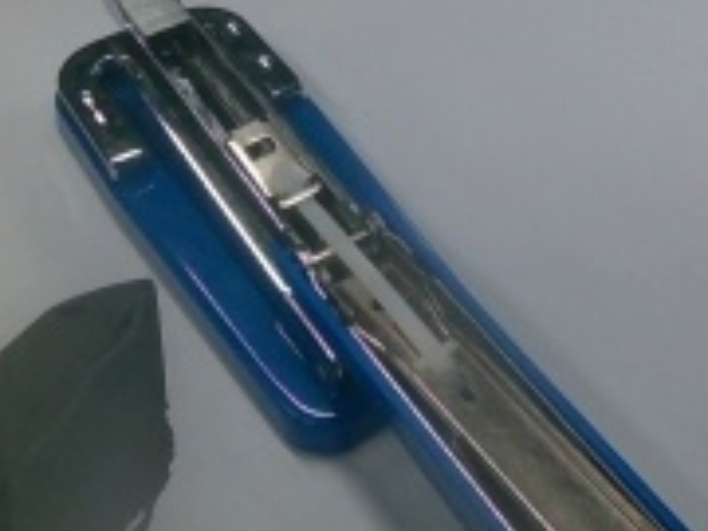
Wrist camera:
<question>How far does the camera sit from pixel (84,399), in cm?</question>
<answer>~7.7 centimetres</answer>
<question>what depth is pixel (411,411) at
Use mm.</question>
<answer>~146 millimetres</answer>
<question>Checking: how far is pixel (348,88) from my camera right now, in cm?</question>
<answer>~24.4 centimetres</answer>
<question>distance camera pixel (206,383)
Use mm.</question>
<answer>~188 millimetres</answer>
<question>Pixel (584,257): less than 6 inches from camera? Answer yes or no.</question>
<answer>no</answer>
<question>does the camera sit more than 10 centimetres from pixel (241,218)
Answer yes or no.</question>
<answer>yes</answer>
